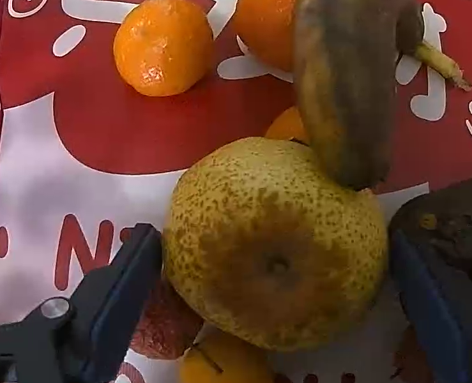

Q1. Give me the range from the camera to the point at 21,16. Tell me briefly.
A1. Close to 16.6 centimetres.

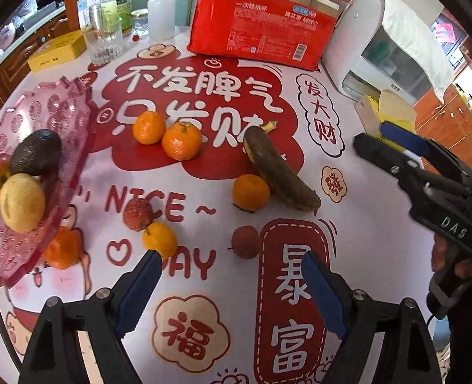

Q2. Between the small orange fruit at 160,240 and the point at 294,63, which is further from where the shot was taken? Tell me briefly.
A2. It's the point at 294,63.

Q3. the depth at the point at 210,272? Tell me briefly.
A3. The camera is 18.9 centimetres from the point at 210,272.

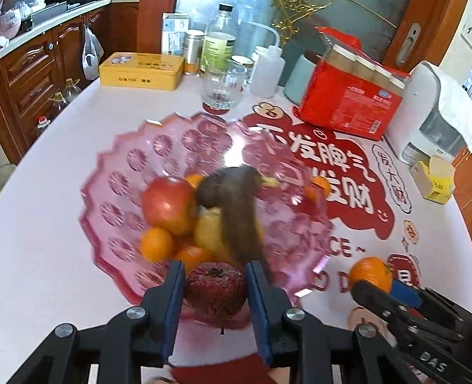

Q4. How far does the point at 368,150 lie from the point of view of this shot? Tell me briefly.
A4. Looks like 55.0 centimetres.

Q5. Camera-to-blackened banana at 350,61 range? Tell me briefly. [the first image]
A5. Roughly 8.9 centimetres from the viewpoint.

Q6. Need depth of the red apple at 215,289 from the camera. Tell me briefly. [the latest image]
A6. The depth is 10.3 centimetres.

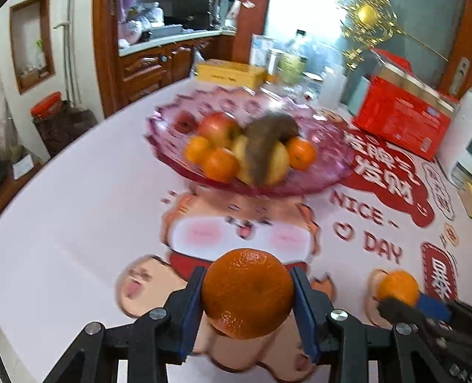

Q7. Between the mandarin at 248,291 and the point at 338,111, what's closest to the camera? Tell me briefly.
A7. Going with the mandarin at 248,291.

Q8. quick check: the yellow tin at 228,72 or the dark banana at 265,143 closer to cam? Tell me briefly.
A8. The closer one is the dark banana.

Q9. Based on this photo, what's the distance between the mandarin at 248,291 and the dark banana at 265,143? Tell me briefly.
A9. 17.2 centimetres or so.

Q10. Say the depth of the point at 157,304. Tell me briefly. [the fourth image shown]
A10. Looks like 18.0 centimetres.

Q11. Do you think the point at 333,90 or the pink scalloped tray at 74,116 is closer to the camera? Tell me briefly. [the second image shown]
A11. The pink scalloped tray at 74,116 sits closer.

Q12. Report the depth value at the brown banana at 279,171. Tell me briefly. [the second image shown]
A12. Looks like 20.9 centimetres.

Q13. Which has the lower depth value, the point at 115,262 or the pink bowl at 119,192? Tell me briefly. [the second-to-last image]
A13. The closer one is the point at 115,262.

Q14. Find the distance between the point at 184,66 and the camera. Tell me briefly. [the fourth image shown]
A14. About 161.6 centimetres from the camera.

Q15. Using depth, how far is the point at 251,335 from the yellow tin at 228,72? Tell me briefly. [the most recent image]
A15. Straight line: 62.3 centimetres.

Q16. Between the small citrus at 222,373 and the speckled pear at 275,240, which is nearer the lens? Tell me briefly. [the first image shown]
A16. I'd say the speckled pear.

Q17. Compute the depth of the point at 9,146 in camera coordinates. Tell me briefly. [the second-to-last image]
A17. I'd say 80.3 centimetres.

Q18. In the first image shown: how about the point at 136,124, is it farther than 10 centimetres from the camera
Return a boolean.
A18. true

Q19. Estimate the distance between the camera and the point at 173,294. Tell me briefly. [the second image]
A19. Close to 17.2 centimetres.

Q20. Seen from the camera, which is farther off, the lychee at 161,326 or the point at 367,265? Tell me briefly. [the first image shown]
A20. It would be the lychee at 161,326.

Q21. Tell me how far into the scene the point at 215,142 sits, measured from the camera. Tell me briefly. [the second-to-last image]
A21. Estimated at 34.1 centimetres.

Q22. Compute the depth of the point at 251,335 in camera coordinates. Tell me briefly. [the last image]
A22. I'd say 8.5 centimetres.

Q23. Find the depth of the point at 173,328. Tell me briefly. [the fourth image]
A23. Looks like 6.6 centimetres.

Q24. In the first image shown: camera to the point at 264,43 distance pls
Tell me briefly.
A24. It's 14.4 centimetres away.

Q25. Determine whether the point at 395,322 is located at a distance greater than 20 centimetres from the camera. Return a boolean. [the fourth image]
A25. false

